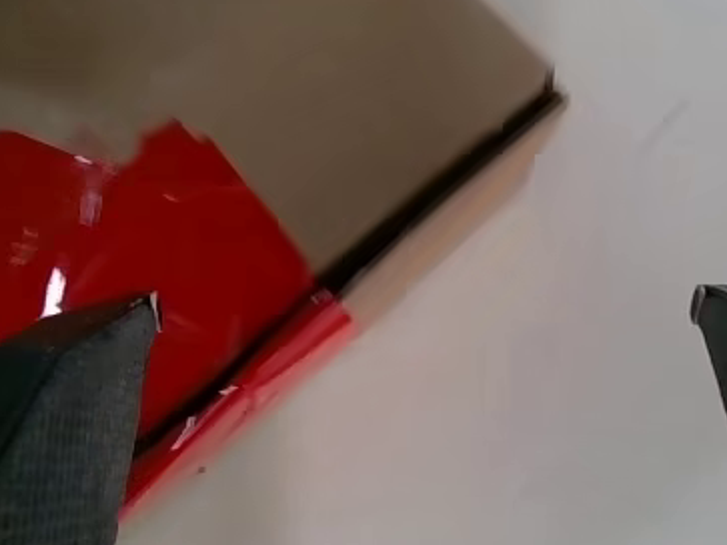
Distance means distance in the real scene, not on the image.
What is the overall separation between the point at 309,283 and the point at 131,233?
0.098 feet

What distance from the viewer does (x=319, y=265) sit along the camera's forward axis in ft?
0.397

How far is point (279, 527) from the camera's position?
0.159 m

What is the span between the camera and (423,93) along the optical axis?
12.5 cm

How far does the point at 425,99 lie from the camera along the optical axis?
0.125 m

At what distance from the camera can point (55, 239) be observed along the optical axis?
126 mm

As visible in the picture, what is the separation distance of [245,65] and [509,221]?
70 millimetres

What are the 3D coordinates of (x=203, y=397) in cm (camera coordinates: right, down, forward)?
(-2.4, 1.9, 11.9)

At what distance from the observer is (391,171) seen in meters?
0.123

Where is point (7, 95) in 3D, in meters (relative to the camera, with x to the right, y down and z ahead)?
(-0.059, -0.030, 0.132)

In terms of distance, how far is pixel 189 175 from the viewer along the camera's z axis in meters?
0.126

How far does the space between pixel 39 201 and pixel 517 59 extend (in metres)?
0.080

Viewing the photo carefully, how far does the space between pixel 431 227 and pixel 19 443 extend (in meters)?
0.079

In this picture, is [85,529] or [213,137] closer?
[85,529]

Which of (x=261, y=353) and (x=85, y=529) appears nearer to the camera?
(x=85, y=529)

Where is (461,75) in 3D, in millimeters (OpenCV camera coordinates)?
(16, -32, 125)

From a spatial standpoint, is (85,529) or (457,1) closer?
(85,529)

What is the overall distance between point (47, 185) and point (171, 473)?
50 millimetres

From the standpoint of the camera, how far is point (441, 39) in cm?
12.7

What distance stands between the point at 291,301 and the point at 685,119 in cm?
10.6

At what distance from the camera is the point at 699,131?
17.2cm
